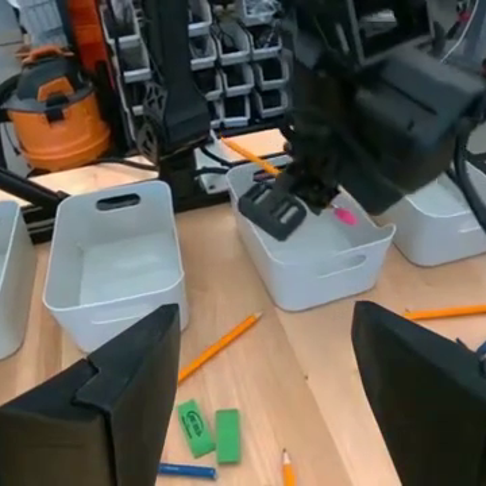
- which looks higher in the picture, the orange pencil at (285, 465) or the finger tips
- In the picture, the finger tips appear higher than the orange pencil at (285, 465).
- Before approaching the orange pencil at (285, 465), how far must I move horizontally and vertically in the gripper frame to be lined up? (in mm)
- Shift 40 millimetres right and 239 millimetres down.
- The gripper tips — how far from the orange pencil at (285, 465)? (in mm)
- About 299 millimetres from the orange pencil at (285, 465).
